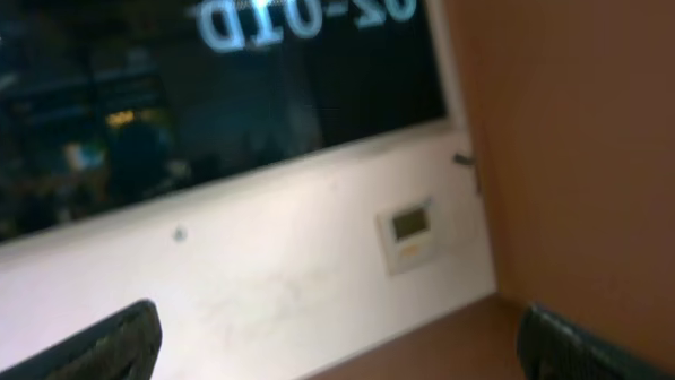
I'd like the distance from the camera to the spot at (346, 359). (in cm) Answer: 69.8
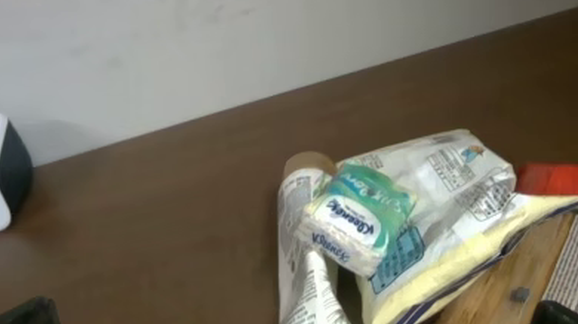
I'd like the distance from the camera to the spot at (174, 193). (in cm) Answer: 48.2
